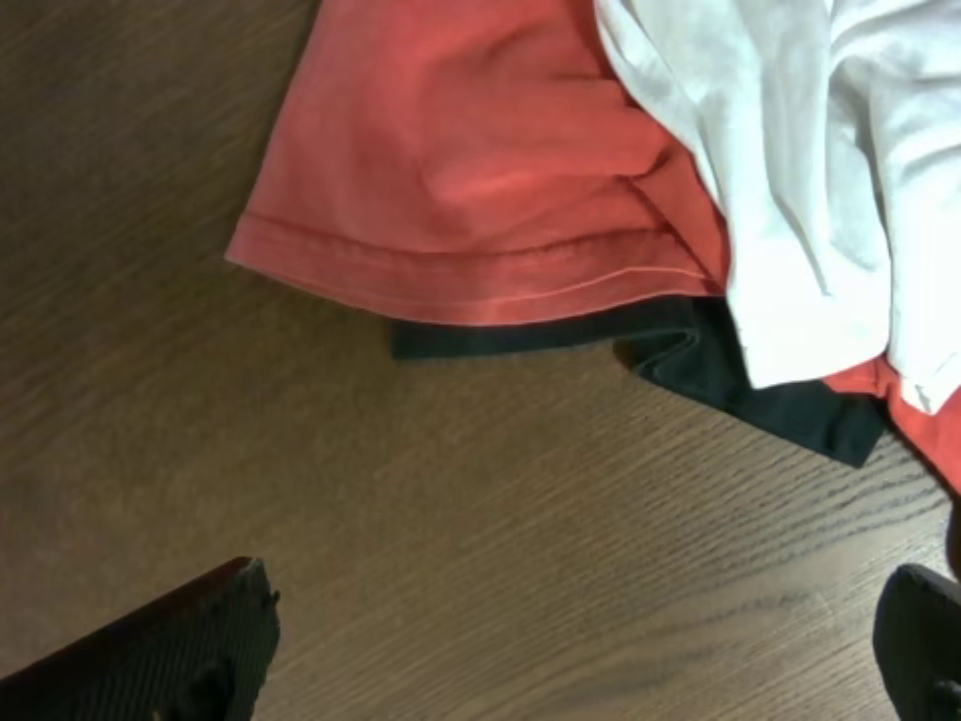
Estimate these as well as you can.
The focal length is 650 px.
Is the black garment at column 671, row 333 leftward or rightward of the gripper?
I'm going with right.
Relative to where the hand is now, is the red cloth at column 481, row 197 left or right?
From what I can see, left.
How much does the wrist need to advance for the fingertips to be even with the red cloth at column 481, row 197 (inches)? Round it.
About 5 inches along the axis.
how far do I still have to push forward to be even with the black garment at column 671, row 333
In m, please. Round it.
0.11 metres along the approach axis.
